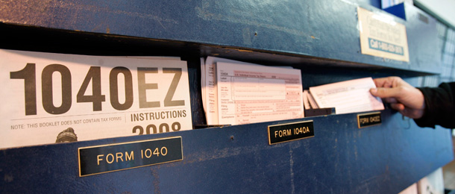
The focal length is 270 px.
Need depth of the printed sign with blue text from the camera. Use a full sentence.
Seen from the camera, the printed sign with blue text lies at a depth of 35.2 inches.

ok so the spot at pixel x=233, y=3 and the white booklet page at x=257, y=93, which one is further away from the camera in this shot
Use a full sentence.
As for the spot at pixel x=233, y=3 and the white booklet page at x=257, y=93, the farther away is the white booklet page at x=257, y=93.

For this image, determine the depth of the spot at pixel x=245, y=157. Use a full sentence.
The spot at pixel x=245, y=157 lies at roughly 22.0 inches from the camera.

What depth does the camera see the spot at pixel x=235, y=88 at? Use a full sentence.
Seen from the camera, the spot at pixel x=235, y=88 lies at a depth of 24.2 inches.

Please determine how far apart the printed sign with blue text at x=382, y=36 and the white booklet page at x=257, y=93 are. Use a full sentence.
A string stretched from the printed sign with blue text at x=382, y=36 to the white booklet page at x=257, y=93 would measure 21.1 inches.

